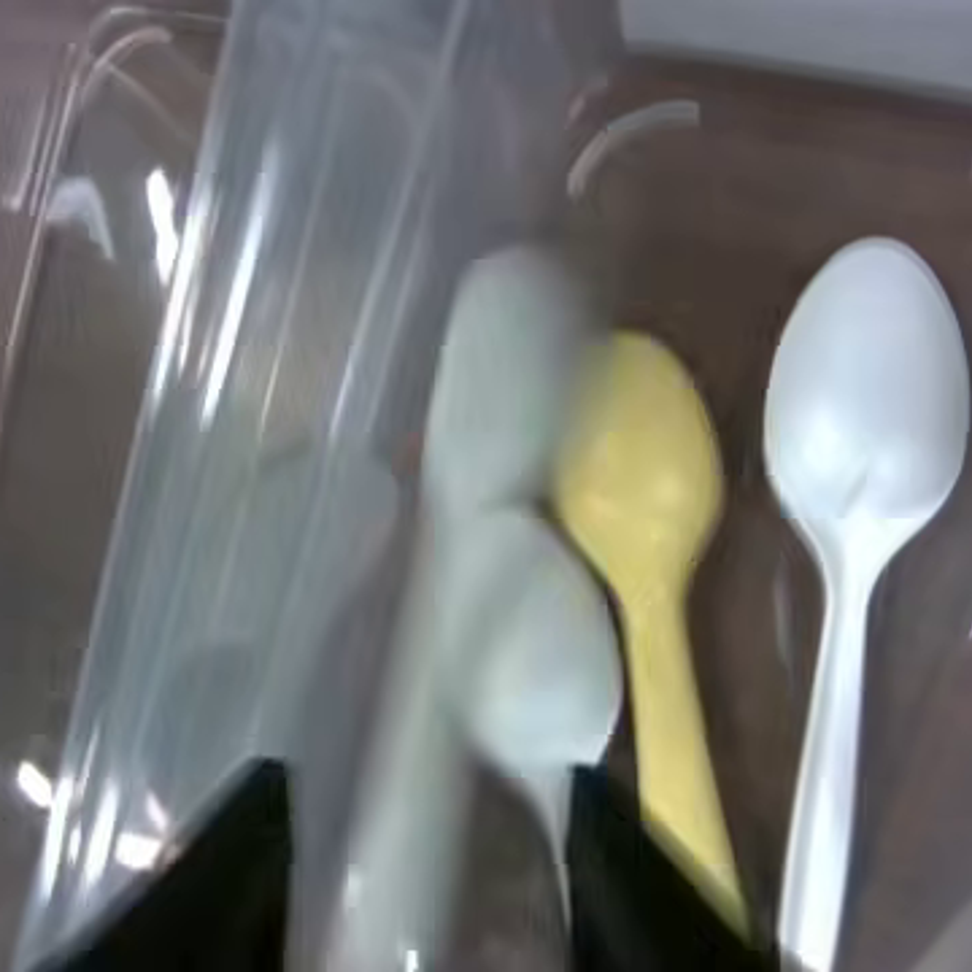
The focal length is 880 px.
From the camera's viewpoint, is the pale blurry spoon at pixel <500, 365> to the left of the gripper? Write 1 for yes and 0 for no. 0
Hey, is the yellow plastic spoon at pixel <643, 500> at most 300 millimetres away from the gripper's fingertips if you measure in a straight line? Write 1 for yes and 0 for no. 1
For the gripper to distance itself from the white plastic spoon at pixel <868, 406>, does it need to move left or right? left
